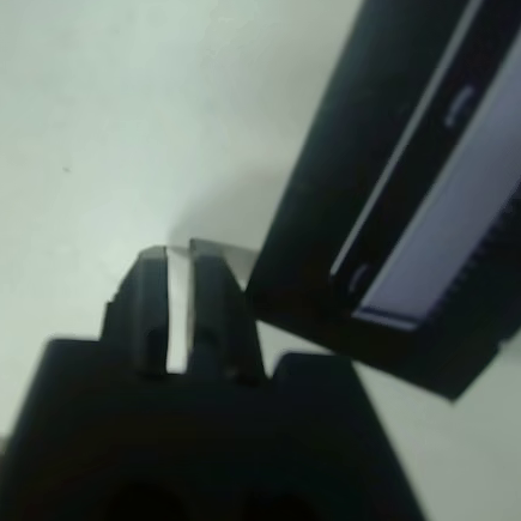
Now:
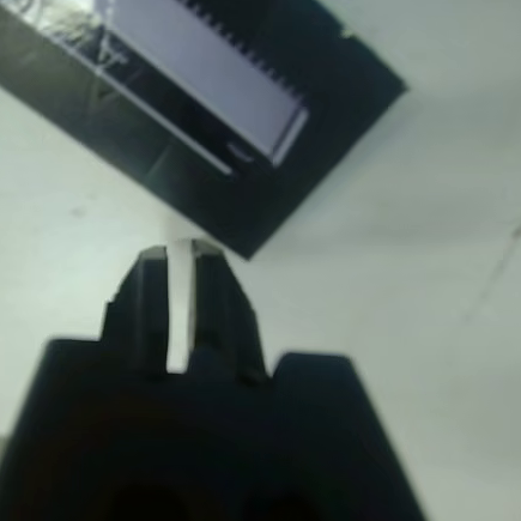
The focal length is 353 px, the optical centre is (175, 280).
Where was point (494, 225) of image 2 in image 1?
out of view
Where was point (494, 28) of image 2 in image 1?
out of view
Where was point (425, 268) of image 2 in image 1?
out of view
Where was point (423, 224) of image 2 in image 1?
out of view
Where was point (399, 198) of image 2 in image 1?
out of view
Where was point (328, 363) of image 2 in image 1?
on the gripper
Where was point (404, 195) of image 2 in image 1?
out of view
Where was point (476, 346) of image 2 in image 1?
out of view
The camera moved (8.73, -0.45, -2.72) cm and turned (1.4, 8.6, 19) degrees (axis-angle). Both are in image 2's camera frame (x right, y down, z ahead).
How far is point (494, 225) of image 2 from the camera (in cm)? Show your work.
In image 1: out of view, so can't triangulate
Depth ≈ 11.0 cm
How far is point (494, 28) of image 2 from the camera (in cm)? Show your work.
In image 1: out of view, so can't triangulate
Depth ≈ 8.8 cm
